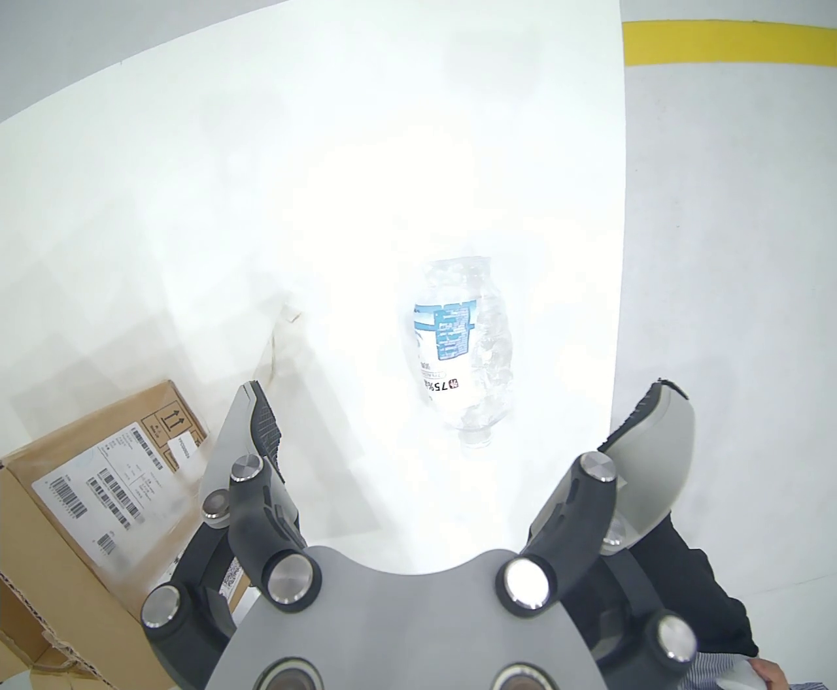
The bottle is the target. Which way does the box near [129, 463] have to move in the image to reach it, right or left?
Options: right | left
right
if the fingers only open to 0.2 m, is the bottle too wide for them?
Options: Yes | No
No
When the box near [129, 463] is moved to the bottle, is the motion up or down in the image?
Options: up | down
up
